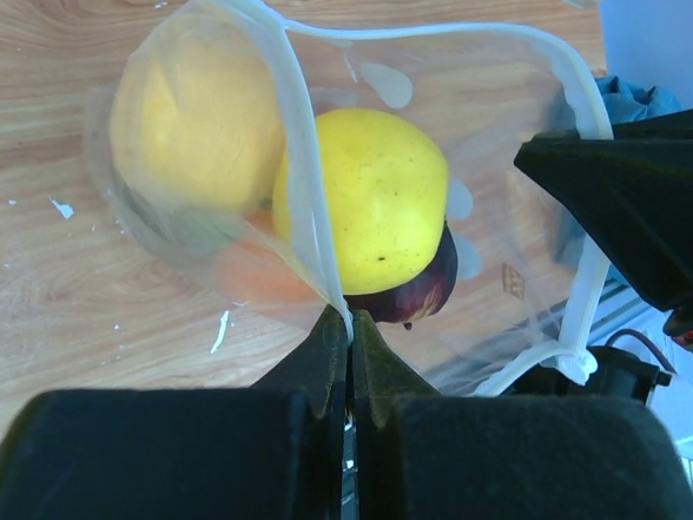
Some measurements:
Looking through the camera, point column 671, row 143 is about 139 mm away.
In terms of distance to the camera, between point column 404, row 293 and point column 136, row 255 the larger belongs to point column 136, row 255.
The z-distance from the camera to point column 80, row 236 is 310 mm.
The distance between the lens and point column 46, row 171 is 299 mm.
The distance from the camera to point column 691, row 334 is 160 mm.
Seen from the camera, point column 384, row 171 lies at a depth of 170 mm.
